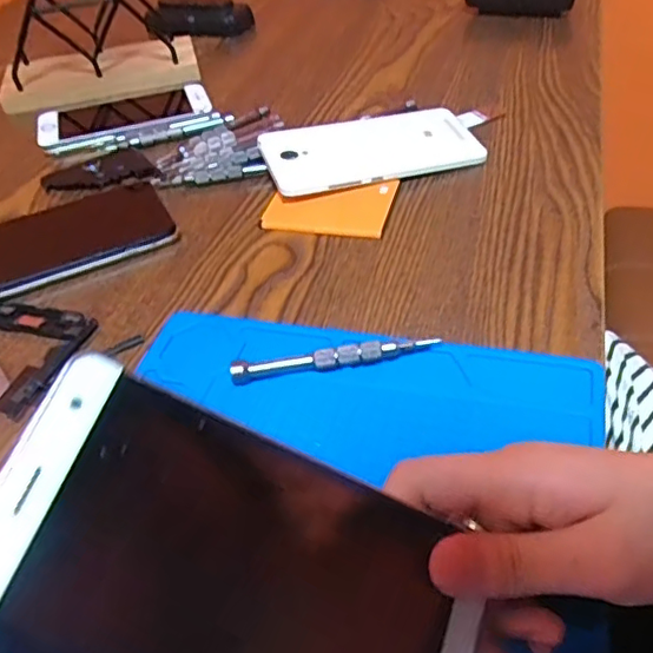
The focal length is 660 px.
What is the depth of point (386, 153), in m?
0.468
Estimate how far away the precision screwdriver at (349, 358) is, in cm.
32.8
